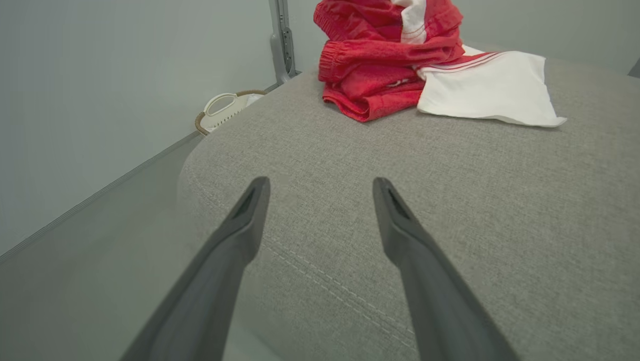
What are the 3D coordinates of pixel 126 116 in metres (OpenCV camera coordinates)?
(-0.439, -0.145, 0.558)

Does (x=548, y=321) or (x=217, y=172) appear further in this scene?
(x=217, y=172)

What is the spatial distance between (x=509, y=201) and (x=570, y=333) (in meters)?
0.084

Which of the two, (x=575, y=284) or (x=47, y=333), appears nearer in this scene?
(x=575, y=284)

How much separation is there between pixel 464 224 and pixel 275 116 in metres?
0.205

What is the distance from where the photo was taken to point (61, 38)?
0.415 metres

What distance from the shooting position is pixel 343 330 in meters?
0.164

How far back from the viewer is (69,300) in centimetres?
40.1

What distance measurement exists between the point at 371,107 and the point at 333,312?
176 mm

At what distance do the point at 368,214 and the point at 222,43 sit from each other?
72.1 centimetres

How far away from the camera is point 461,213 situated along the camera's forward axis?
0.185 meters

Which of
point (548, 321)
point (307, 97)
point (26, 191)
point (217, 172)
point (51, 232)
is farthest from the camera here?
point (51, 232)

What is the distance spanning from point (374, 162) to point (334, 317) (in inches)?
4.85

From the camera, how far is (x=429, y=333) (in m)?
0.060

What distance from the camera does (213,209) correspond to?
0.218 metres

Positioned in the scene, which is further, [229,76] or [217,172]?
[229,76]

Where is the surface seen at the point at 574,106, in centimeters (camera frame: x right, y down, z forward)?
(25.6, -7.4, 25.0)

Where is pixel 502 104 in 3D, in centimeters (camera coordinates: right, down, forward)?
(17.9, -7.4, 24.9)

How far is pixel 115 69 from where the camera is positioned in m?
0.505

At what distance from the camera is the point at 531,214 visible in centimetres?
17.9

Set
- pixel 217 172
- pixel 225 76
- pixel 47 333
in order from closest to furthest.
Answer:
pixel 217 172 → pixel 47 333 → pixel 225 76

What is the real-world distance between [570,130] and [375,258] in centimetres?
21.9

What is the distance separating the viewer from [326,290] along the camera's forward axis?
0.560 feet
